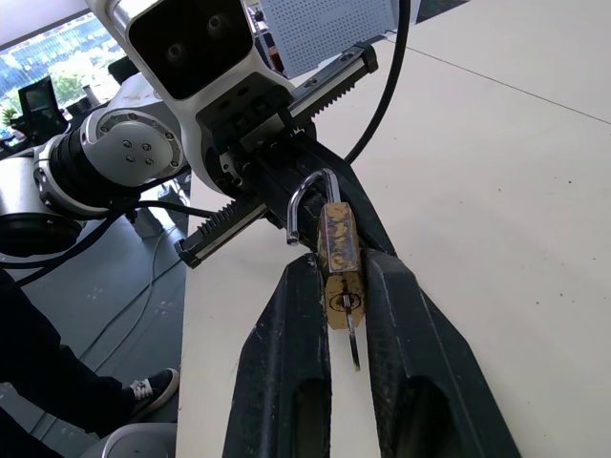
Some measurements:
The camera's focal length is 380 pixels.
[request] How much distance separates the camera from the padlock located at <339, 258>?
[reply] 9.1 centimetres.
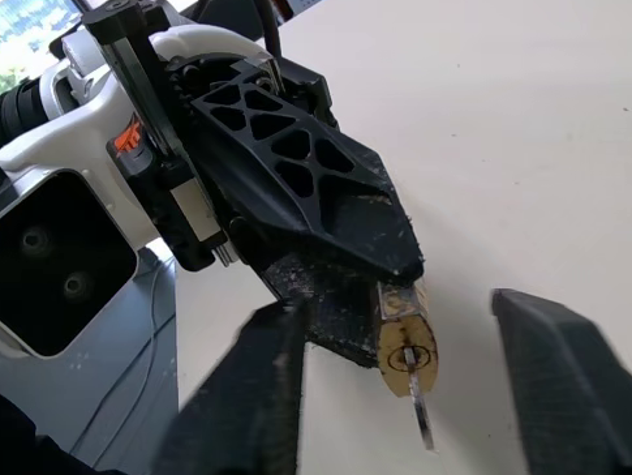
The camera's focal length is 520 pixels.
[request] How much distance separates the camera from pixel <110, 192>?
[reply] 16.3 centimetres.
